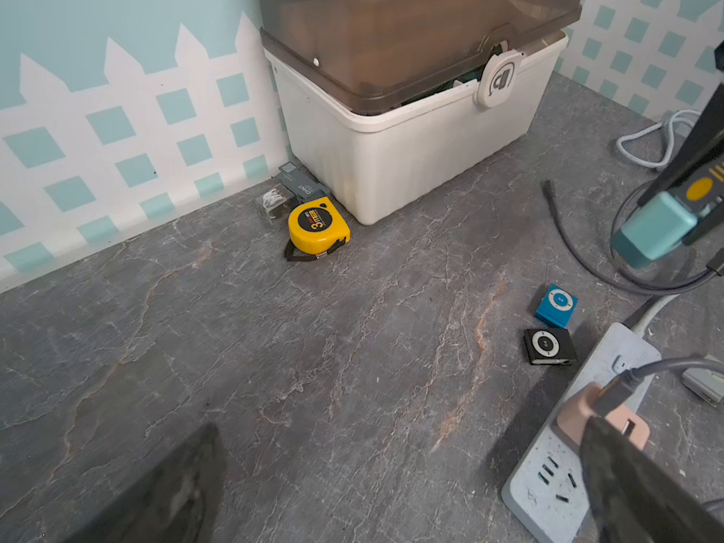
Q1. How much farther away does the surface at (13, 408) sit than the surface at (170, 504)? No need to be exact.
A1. about 222 millimetres

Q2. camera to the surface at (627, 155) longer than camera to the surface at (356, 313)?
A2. yes

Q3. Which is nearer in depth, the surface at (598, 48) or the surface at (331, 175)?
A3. the surface at (331, 175)

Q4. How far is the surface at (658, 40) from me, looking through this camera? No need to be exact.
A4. about 516 millimetres

